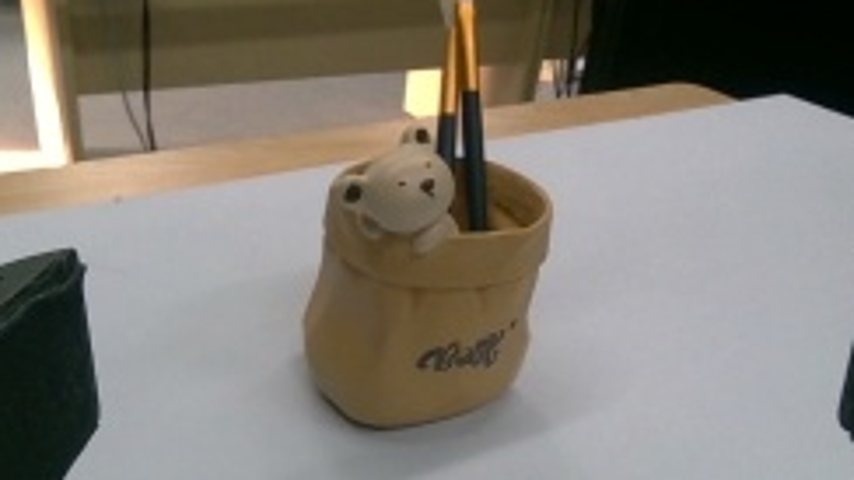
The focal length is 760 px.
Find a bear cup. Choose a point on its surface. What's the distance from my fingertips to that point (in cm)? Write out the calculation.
Where the fingertips would meet: pixel (455, 275), depth ≈ 11.2 cm
Bear cup: pixel (418, 313), depth ≈ 24.5 cm
Ahead = object depth − fingertip depth = 24.5 − 11.2 = 13.3 cm
Right of the fingertips ≈ 0.0 cm
Down from the fingertips ≈ 1.5 cm
Total distance = √(ahead² + right² + down²) = √(13.3² + 0.0² + 1.5²) = 13.4 cm
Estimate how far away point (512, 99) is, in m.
2.053
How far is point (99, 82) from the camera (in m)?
1.526
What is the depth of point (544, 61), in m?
2.007
